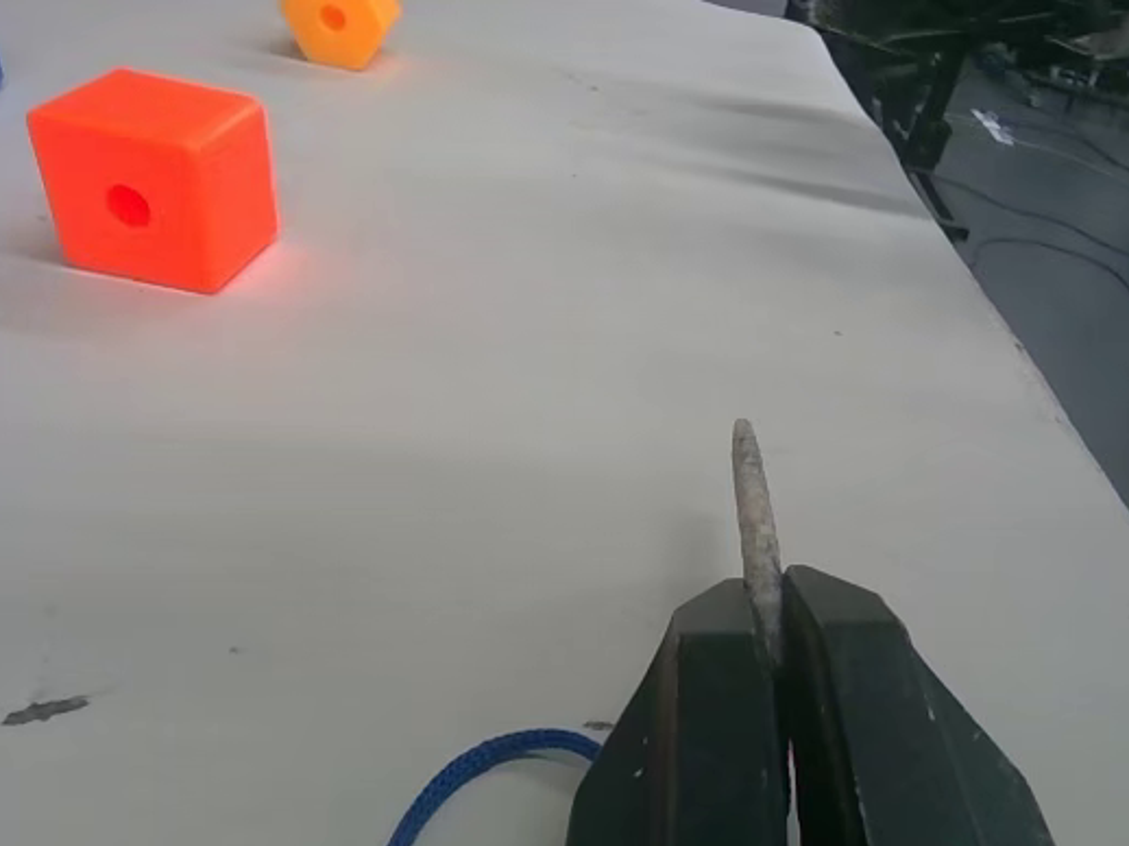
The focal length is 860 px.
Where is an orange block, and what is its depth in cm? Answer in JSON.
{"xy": [155, 162], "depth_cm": 14.6}
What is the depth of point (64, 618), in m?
0.10
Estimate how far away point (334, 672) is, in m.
0.10
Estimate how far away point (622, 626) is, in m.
0.12
